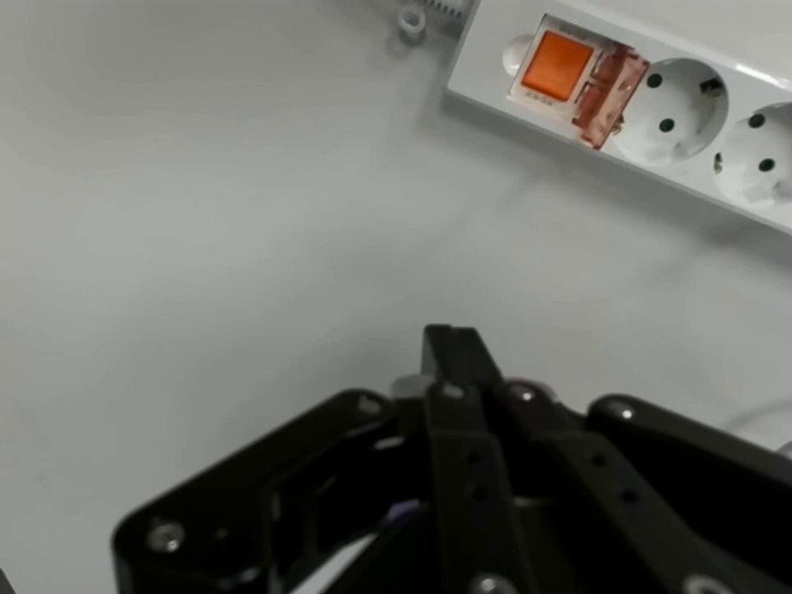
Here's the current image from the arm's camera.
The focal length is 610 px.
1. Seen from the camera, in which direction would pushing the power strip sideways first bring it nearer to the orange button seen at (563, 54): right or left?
left
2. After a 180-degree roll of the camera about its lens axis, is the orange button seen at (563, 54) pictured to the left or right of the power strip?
right
